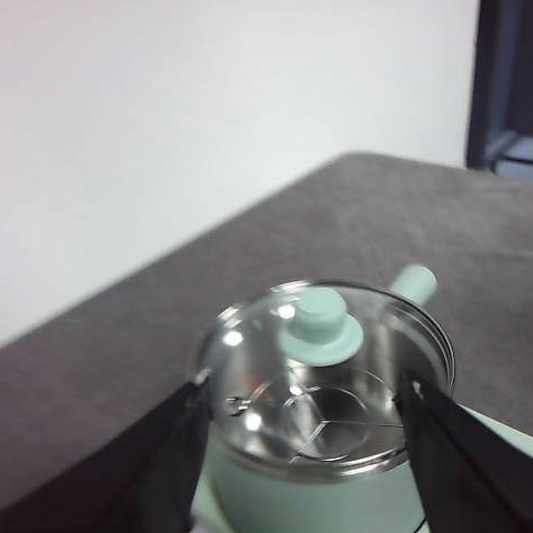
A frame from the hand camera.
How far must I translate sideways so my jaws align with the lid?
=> left: 0.1 cm
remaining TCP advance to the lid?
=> 14.5 cm
